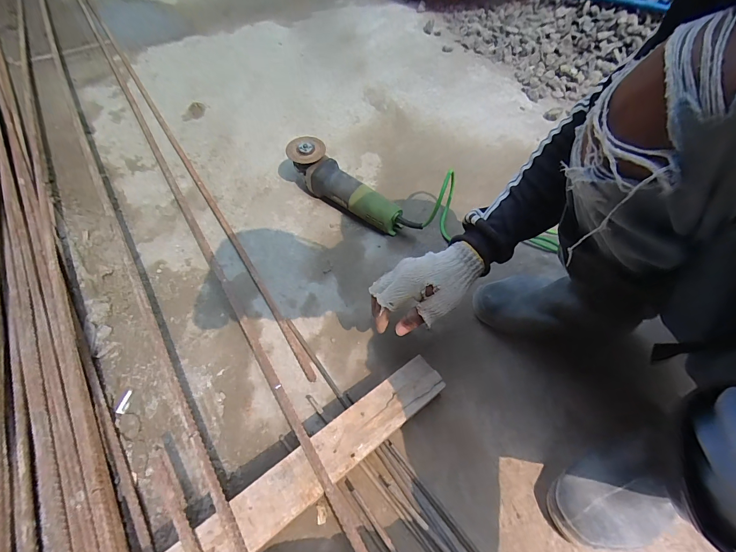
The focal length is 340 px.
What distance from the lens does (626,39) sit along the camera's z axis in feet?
3.453

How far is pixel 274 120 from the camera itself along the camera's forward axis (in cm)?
97.2

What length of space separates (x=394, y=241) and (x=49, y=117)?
3.092 feet

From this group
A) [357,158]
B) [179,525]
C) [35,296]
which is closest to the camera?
[179,525]

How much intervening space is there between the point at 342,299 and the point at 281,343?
5.21 inches

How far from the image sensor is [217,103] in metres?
1.011

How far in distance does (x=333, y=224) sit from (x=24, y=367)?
1.846 ft

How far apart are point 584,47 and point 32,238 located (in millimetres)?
1545

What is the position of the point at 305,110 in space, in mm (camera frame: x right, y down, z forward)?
(-180, -479, 994)

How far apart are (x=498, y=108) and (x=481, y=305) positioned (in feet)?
2.364

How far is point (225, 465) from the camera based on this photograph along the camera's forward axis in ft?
1.557

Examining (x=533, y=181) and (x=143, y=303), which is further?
(x=143, y=303)

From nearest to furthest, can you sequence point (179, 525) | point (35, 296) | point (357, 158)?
point (179, 525)
point (35, 296)
point (357, 158)

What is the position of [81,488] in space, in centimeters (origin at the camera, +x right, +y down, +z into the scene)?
(-36.2, 26.9, 43.6)

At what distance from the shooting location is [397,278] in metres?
0.443

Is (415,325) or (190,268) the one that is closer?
(415,325)

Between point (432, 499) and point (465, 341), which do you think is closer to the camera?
point (432, 499)

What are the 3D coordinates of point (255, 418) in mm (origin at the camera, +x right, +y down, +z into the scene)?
(-166, 210, 505)

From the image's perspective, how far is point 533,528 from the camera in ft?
1.468

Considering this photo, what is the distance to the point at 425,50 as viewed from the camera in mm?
1176

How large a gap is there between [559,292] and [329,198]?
19.82 inches

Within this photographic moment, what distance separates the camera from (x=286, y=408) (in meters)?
0.450

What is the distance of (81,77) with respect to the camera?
3.219 feet
